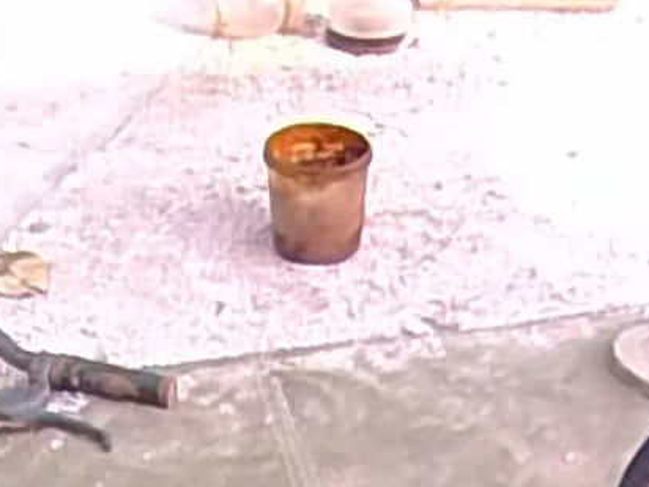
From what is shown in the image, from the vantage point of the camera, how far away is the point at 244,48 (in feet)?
5.95

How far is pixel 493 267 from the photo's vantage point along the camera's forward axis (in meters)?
1.37

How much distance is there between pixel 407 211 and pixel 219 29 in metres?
0.69

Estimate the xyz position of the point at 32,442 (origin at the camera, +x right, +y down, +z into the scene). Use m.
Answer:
(-0.265, 0.180, 1.124)

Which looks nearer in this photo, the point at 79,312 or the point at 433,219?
the point at 79,312

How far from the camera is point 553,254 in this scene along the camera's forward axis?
1374mm

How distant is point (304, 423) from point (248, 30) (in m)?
1.03

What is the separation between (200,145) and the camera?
165.3cm

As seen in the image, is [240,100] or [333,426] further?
[240,100]

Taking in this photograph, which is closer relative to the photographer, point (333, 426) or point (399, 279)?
point (333, 426)

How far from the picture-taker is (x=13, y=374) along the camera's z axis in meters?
1.19

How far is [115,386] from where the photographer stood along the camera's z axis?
115.9cm

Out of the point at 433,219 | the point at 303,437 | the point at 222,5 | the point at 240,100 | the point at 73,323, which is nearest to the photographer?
the point at 303,437

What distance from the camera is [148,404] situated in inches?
45.76

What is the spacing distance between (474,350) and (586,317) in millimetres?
127

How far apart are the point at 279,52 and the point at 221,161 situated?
0.924ft

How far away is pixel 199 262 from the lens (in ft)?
4.51

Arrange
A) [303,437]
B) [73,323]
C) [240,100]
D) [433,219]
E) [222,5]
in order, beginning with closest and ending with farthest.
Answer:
1. [303,437]
2. [73,323]
3. [433,219]
4. [240,100]
5. [222,5]

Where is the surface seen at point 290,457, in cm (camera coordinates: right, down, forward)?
(-3.0, 18.9, 109.1)

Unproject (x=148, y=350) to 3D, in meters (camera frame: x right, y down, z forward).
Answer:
(-0.176, 0.107, 1.239)

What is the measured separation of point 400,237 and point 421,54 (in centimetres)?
46.8

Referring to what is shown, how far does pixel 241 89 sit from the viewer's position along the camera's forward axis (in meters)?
1.80

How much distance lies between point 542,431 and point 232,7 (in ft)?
3.47
